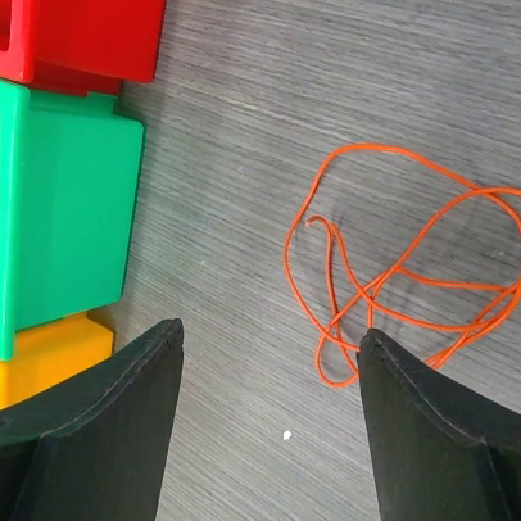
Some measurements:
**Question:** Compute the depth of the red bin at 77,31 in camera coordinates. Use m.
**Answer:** 0.204m

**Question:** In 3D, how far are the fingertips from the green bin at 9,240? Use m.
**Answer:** 0.126m

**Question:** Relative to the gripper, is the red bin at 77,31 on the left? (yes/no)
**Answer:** yes

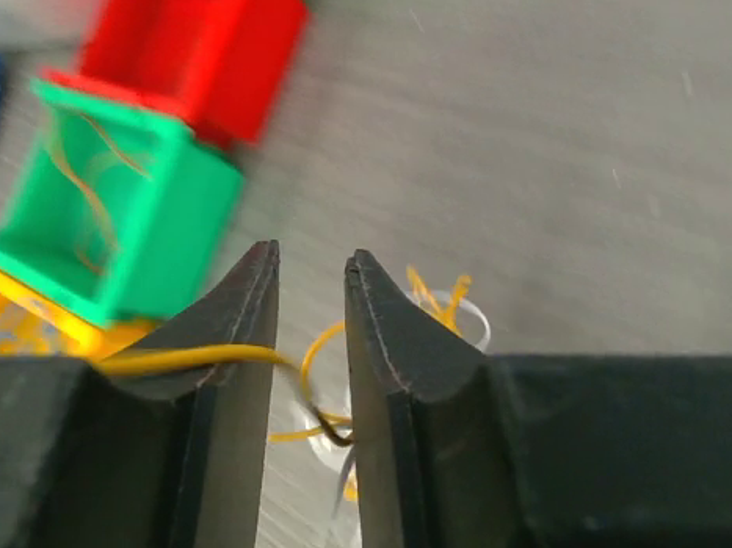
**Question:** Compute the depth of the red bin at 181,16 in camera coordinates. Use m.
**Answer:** 0.477m

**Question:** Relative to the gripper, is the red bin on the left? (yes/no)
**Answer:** yes

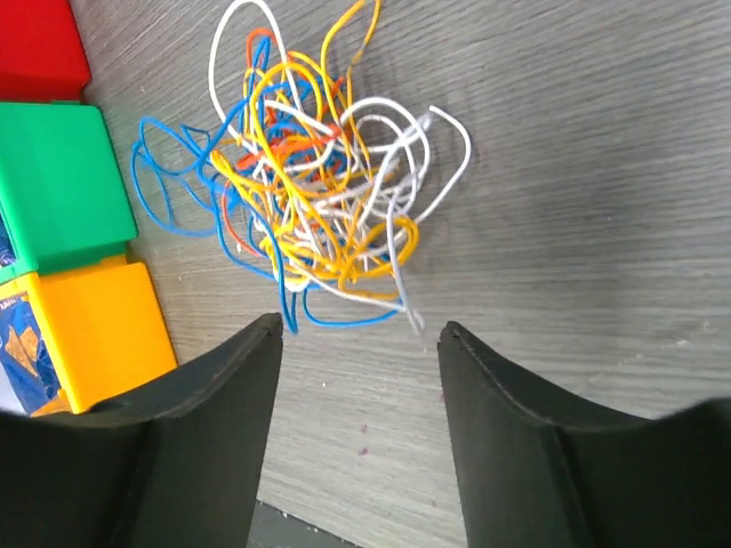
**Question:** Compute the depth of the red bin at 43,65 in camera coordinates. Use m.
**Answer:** 0.306m

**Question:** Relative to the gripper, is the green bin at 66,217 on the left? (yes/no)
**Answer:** yes

